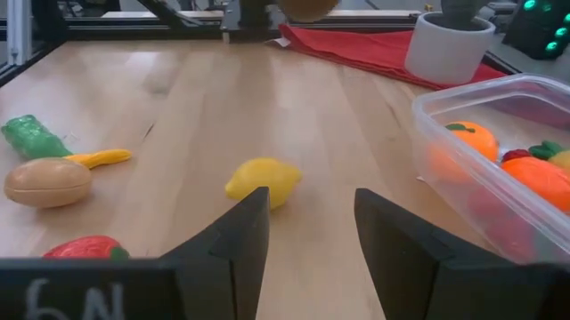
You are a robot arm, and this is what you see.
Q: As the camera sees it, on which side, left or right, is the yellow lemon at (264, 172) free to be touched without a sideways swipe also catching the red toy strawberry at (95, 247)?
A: Right
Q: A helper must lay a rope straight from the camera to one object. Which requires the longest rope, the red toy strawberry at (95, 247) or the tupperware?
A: The tupperware
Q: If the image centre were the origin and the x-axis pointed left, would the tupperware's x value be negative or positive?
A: Negative
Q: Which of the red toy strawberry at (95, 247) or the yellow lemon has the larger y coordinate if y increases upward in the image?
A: The yellow lemon
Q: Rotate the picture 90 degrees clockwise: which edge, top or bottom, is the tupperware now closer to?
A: Bottom
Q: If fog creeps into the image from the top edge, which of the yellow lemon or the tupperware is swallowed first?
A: The tupperware
